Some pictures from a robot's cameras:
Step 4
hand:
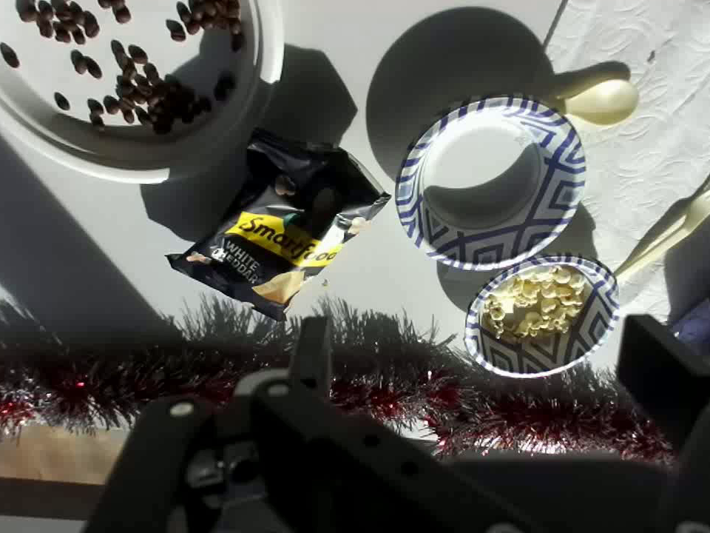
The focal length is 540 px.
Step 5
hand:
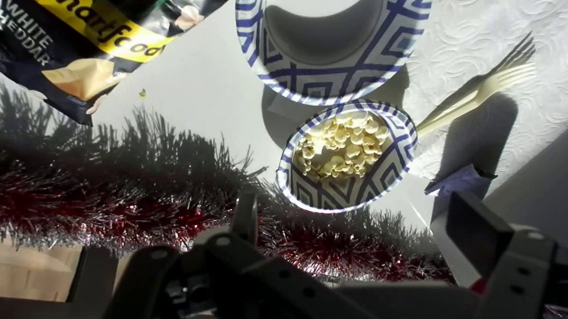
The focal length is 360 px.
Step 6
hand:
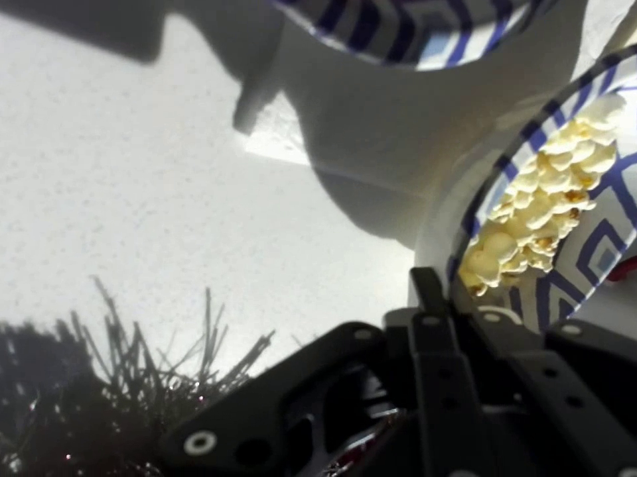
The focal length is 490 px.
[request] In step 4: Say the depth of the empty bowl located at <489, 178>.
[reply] 17.9 inches.
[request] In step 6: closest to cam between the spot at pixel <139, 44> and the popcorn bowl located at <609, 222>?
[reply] The spot at pixel <139, 44>.
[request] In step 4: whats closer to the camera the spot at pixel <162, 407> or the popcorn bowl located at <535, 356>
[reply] The spot at pixel <162, 407>.
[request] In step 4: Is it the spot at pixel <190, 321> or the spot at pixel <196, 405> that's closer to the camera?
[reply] The spot at pixel <196, 405>.
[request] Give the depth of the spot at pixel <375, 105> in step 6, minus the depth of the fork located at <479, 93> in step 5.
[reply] -8.3 inches.
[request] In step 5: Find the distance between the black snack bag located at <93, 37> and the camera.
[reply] 9.1 inches.
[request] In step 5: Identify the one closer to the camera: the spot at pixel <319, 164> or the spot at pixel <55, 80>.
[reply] The spot at pixel <55, 80>.
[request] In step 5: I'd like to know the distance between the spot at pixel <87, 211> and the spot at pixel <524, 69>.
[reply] 18.1 inches.
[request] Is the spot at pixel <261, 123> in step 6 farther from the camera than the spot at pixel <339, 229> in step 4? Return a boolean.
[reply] False
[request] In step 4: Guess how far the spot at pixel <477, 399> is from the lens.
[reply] 22.9 inches.
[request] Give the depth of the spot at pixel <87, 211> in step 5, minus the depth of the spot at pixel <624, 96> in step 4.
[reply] -2.4 inches.
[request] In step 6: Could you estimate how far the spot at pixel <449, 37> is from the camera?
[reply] 4.3 inches.
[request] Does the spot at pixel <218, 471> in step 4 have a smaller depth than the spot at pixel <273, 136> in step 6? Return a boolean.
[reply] True
